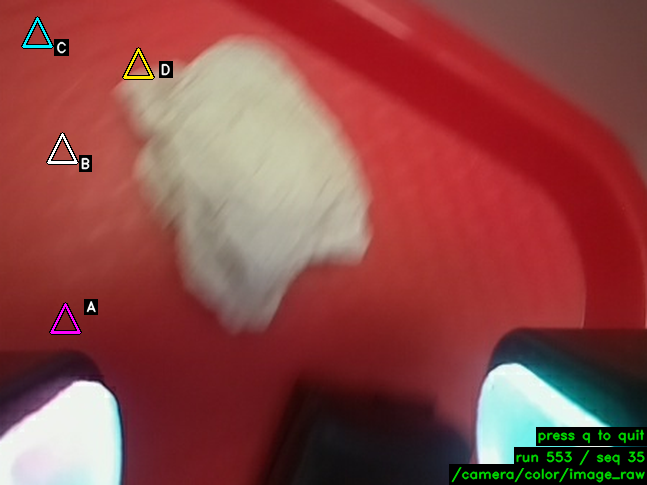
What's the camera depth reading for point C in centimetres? Depth: 11.4 cm.
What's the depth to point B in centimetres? About 11.6 cm from the camera.
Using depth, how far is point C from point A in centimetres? About 7.7 cm, straight-line.
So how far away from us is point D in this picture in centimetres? It's roughly 12.2 cm from the lens.
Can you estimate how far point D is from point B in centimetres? It comes to 3.1 cm.
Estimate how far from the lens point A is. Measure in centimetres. It's 11.6 cm away.
